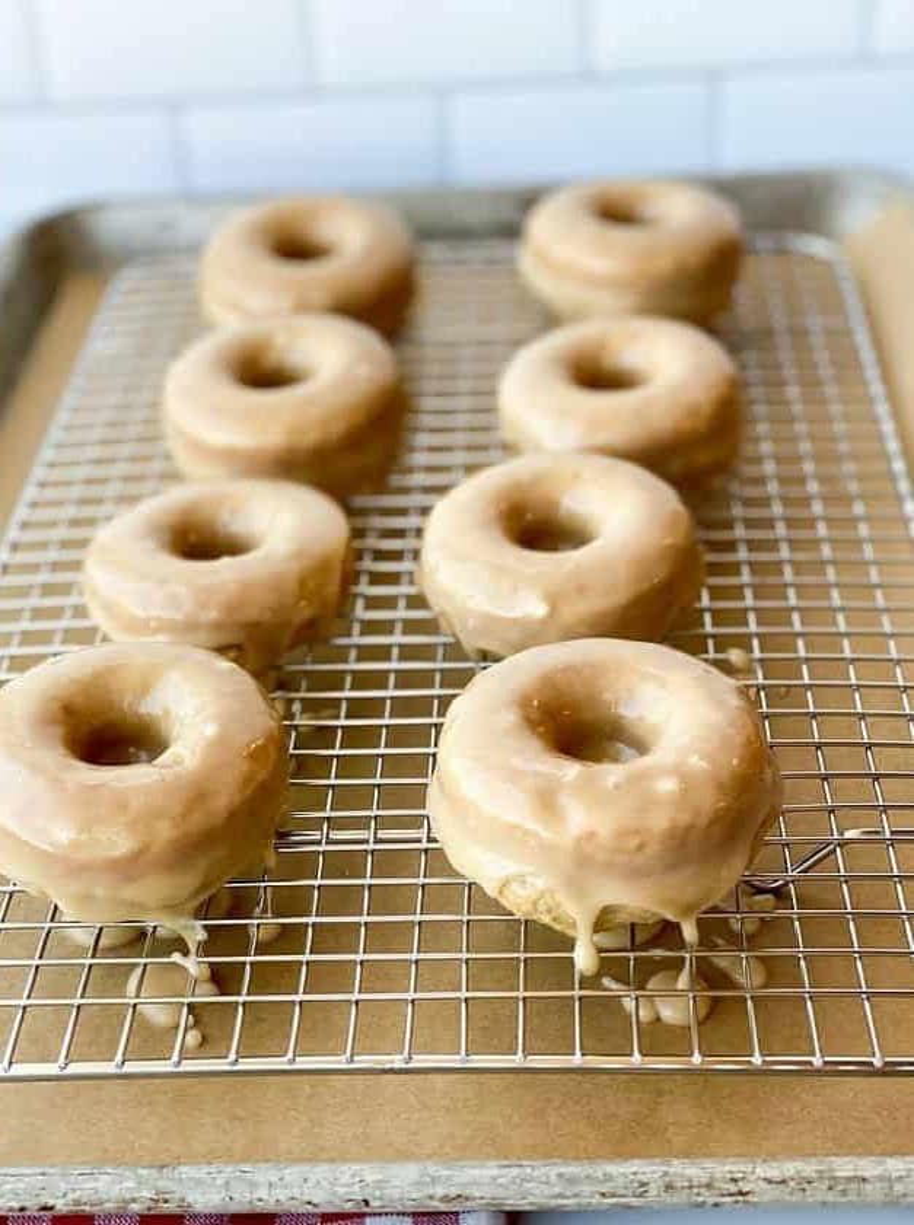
<question>Determine whether the baked donut at (604, 785) is wider than 3.9 inches.</question>
<answer>no</answer>
